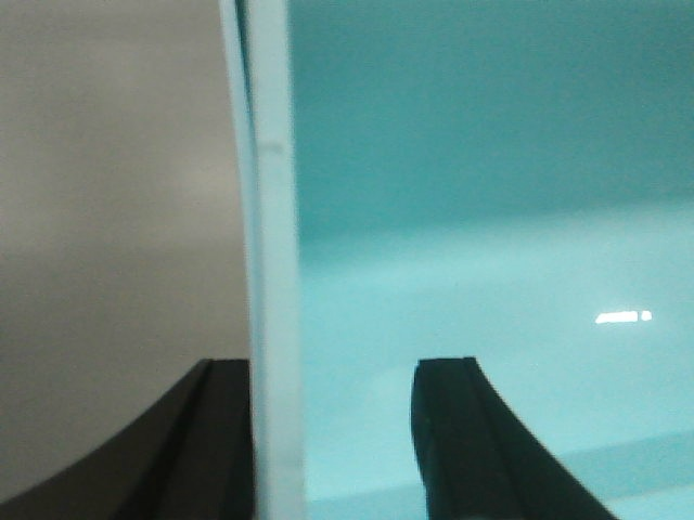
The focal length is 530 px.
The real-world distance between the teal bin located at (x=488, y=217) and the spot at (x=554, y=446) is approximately 95 millimeters.
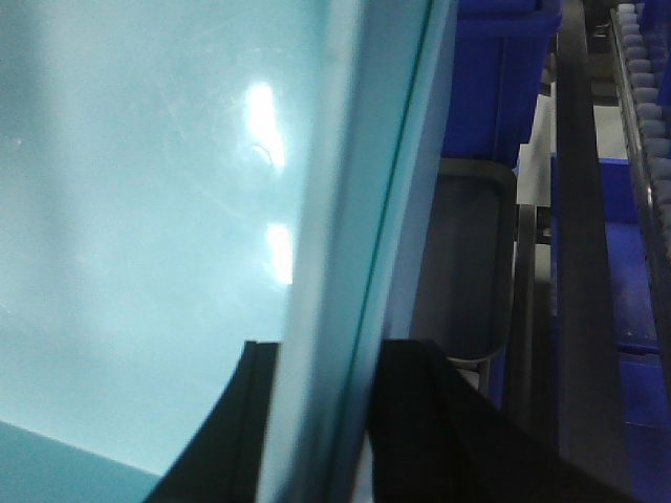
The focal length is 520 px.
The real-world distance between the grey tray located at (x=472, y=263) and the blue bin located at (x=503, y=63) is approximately 169 millimeters.
